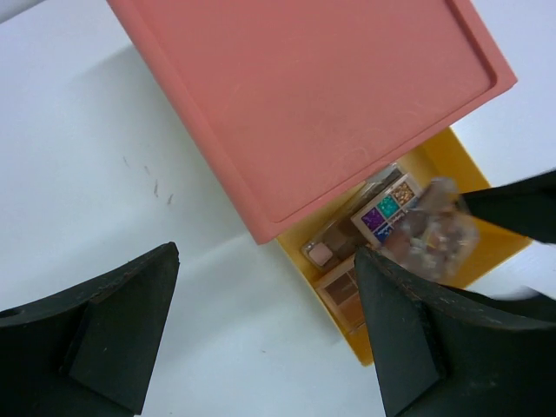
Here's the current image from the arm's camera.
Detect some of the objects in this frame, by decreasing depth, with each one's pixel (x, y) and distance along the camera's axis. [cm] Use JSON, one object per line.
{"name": "glitter eyeshadow palette", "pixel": [338, 239], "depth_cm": 34.6}
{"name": "glitter eyeshadow palette", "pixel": [338, 289], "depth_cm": 34.0}
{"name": "yellow box", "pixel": [443, 155], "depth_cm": 33.6}
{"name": "glitter eyeshadow palette", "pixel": [378, 218], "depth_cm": 33.5}
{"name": "glitter eyeshadow palette", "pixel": [437, 234], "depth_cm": 22.9}
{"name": "pink box lid", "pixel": [291, 105], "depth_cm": 20.5}

